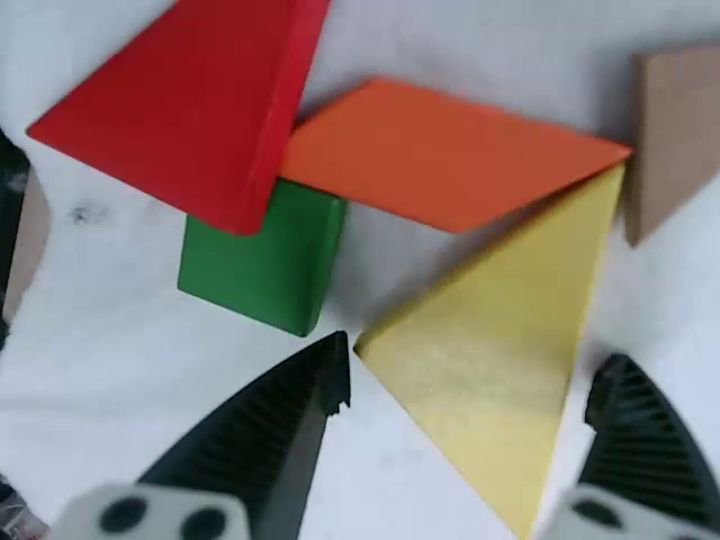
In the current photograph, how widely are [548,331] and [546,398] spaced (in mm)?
17

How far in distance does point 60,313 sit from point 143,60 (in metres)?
0.079

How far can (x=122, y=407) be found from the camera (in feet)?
0.499

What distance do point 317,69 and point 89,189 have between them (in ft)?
0.216

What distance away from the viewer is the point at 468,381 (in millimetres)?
114

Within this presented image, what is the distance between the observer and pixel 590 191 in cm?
9.5

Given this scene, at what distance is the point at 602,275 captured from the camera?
0.107 metres

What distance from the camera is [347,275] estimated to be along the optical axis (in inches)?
4.81

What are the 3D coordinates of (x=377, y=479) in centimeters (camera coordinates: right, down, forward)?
(0.2, 5.9, 14.3)

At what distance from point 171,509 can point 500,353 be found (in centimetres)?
7.0

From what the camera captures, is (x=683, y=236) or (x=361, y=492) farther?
(x=361, y=492)

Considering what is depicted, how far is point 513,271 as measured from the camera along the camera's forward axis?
0.341ft

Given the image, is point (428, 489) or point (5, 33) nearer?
point (5, 33)

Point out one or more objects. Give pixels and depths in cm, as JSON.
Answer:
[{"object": "yellow triangle", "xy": [506, 339], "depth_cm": 10.9}]

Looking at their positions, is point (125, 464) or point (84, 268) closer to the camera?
point (84, 268)

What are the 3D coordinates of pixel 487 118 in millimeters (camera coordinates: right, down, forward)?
(22, -28, 94)

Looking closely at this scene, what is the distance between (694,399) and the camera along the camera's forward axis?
0.372 ft

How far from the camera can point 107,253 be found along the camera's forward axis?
132mm
